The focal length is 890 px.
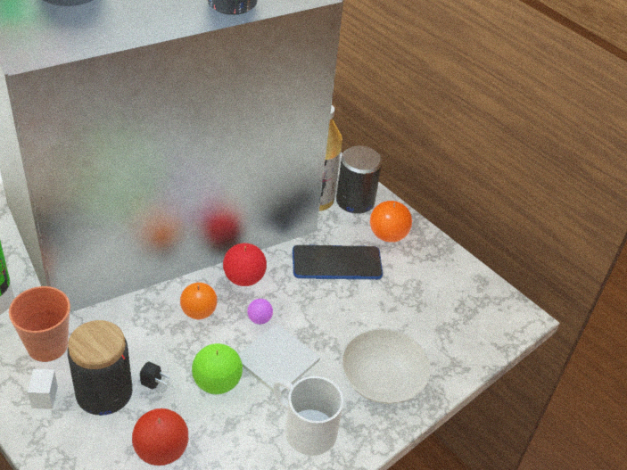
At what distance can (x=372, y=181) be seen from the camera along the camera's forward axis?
1.61 metres

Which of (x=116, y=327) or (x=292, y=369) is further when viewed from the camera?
(x=292, y=369)

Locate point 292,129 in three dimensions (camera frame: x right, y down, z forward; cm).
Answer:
(-3.4, -16.7, 141.3)

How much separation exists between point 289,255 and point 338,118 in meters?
0.42

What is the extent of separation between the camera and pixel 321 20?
128.7 centimetres

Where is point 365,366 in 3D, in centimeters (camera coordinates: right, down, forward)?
(8.2, 20.9, 142.2)

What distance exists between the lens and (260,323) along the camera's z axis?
4.759ft

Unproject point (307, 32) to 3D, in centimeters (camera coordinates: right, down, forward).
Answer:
(-0.9, -29.3, 129.0)

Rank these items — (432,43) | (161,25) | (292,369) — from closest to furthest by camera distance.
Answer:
(161,25)
(292,369)
(432,43)

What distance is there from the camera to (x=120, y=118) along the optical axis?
1.23 metres

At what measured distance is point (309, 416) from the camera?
1.35 metres

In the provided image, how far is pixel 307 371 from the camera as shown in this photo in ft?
4.63

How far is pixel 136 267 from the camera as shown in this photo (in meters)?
1.46

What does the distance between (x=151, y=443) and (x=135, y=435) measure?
0.03 metres

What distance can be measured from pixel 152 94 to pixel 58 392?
47.6 centimetres

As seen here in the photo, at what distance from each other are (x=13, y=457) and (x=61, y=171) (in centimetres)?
41.1

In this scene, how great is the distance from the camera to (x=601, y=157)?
140.1cm

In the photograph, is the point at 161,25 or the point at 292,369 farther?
the point at 292,369

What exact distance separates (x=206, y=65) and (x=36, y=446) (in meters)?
0.59

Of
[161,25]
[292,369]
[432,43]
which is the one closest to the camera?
[161,25]

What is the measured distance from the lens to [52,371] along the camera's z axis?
4.346 ft

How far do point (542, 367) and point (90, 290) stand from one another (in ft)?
2.87

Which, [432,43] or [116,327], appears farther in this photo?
[432,43]
